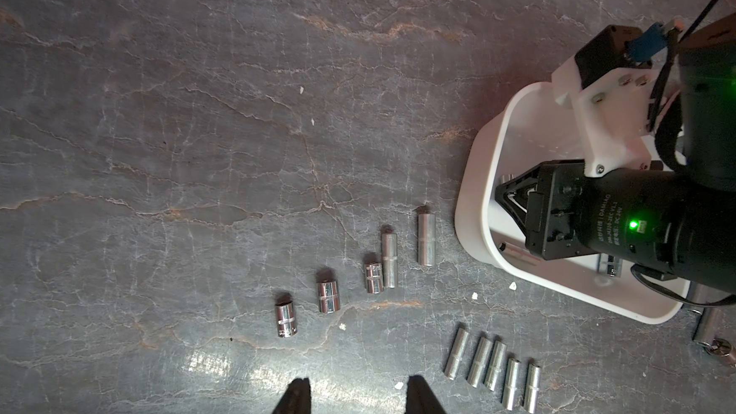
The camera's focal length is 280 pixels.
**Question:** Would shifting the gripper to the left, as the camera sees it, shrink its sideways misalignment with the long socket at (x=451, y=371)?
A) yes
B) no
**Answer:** B)

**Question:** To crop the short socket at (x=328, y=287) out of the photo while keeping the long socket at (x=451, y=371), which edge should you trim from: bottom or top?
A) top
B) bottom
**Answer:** A)

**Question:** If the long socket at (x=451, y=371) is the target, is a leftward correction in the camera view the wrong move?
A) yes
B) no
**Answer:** A)

